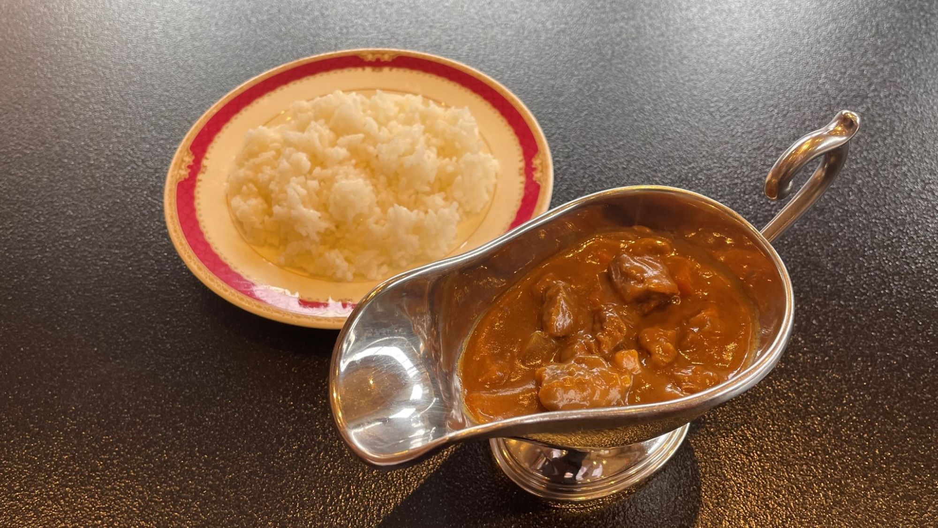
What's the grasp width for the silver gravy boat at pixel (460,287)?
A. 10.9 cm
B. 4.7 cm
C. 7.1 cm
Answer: A. 10.9 cm
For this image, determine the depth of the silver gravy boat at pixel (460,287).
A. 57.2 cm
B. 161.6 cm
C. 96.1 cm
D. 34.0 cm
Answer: D. 34.0 cm
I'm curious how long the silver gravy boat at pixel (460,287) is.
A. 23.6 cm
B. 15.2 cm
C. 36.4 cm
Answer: A. 23.6 cm
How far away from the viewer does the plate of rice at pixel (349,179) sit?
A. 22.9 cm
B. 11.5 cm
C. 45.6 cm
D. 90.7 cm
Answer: C. 45.6 cm
